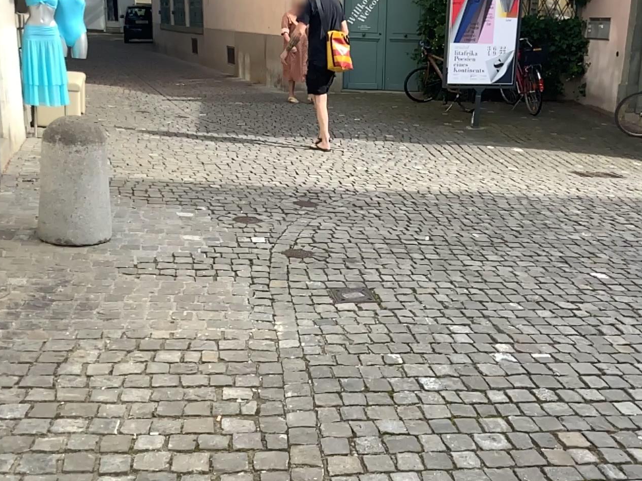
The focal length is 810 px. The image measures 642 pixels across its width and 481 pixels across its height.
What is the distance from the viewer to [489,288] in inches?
174

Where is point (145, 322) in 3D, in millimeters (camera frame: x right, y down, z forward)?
(-770, 363, 3606)

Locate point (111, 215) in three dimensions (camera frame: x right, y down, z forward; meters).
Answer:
(-1.23, -0.14, 4.86)

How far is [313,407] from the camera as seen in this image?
2913 mm

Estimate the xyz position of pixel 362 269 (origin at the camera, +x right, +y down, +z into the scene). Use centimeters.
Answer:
(24, 17, 462)

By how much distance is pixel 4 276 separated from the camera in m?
4.03

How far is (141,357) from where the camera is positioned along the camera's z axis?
10.6 feet

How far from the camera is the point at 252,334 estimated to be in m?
3.55

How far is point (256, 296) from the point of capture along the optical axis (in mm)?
4053

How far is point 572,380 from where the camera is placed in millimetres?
3268

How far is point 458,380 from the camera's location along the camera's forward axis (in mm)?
3199

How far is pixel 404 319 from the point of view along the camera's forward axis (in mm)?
3862
